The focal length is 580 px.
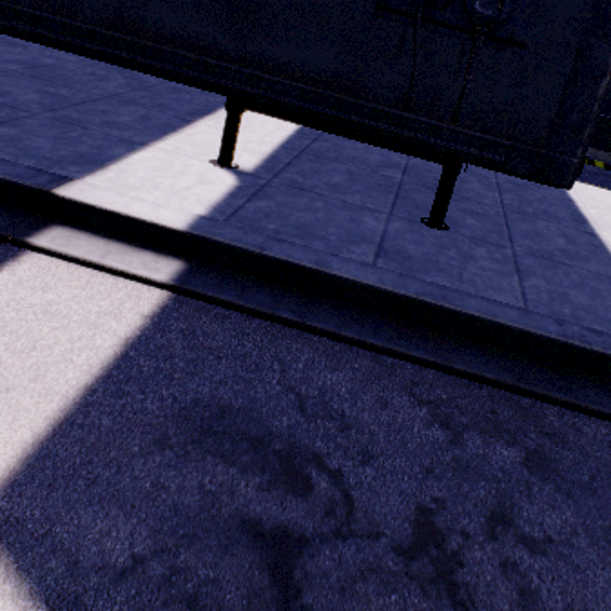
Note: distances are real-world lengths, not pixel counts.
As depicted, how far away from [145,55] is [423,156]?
373 centimetres

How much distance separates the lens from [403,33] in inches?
73.3

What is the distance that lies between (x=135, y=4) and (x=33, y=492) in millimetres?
2042

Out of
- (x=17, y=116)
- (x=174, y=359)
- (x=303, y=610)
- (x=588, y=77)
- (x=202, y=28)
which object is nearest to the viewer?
(x=588, y=77)

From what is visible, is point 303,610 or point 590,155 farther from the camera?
point 590,155

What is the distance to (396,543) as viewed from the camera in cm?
285

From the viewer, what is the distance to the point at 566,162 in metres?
1.92

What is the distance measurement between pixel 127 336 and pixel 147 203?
137 centimetres

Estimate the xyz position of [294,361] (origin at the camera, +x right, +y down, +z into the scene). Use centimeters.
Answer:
(-5, 32, 383)

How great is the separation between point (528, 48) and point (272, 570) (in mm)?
2282

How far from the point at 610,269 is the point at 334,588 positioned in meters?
4.40

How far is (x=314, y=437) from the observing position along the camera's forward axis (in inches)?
130

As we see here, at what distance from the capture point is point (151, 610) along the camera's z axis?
8.06 ft

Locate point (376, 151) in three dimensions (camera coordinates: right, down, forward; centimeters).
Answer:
(96, -210, 755)

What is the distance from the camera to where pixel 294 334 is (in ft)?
13.4

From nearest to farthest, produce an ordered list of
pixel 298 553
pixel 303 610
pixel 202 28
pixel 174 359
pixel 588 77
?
pixel 588 77 → pixel 202 28 → pixel 303 610 → pixel 298 553 → pixel 174 359

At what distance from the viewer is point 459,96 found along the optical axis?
185 cm

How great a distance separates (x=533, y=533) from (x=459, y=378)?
1176 mm

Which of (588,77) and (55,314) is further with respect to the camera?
(55,314)

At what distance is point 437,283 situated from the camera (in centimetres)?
449

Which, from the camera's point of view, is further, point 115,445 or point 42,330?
point 42,330

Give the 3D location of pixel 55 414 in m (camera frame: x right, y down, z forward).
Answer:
(-1.19, 0.49, 3.15)

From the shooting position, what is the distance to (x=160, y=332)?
3836 millimetres
